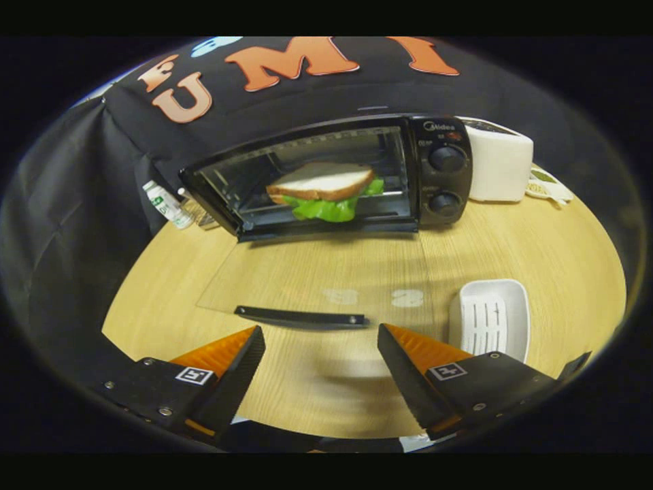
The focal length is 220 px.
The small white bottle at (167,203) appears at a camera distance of 50.3 centimetres.
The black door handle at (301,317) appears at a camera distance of 24.9 centimetres.
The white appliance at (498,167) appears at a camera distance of 23.2 centimetres.
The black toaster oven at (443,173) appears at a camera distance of 20.2 centimetres.
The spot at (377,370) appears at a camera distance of 18.9 centimetres.
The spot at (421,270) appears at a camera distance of 25.4 centimetres.
